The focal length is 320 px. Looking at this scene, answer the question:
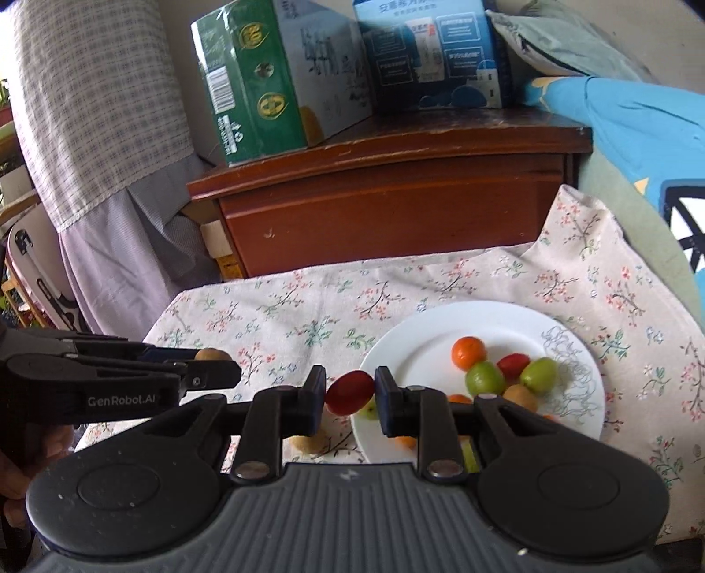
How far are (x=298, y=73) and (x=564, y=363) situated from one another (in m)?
0.384

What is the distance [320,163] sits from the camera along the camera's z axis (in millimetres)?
334

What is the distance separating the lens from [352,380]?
5.35 inches

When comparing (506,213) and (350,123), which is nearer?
(506,213)

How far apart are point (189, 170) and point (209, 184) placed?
0.334 metres

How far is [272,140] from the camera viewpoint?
0.329 m

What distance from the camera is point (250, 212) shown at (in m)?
0.403

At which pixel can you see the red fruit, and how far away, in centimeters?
(349, 391), 13.4 centimeters

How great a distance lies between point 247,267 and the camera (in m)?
0.461

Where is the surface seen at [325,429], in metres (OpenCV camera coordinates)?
(-0.018, 0.108, 0.251)

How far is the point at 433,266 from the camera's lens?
39.5cm

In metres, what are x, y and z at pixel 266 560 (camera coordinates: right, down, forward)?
(-0.012, 0.038, 0.035)

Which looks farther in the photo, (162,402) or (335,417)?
(335,417)

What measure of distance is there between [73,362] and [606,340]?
38.4cm

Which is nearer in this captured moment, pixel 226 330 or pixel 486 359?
pixel 486 359

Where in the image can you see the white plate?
[423, 340]

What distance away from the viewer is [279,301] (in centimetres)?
41.2

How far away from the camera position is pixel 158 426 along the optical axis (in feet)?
0.225

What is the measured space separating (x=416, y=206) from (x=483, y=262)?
104 mm
